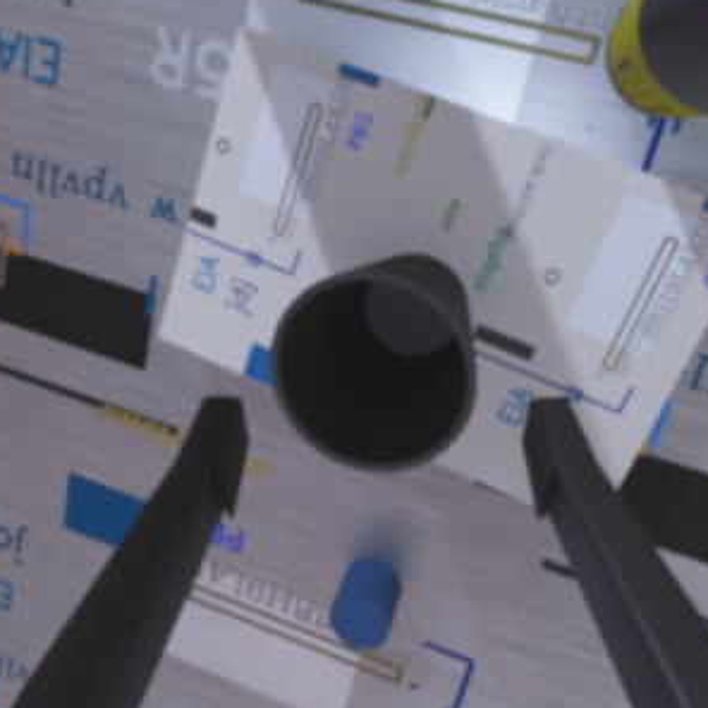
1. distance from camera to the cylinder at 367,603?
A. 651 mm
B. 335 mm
B
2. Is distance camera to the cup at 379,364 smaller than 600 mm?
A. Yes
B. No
A
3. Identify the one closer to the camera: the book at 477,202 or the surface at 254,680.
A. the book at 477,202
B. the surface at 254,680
A
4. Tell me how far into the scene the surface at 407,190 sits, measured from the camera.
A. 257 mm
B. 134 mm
A
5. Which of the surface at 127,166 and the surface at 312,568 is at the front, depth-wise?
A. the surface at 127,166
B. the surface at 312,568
A
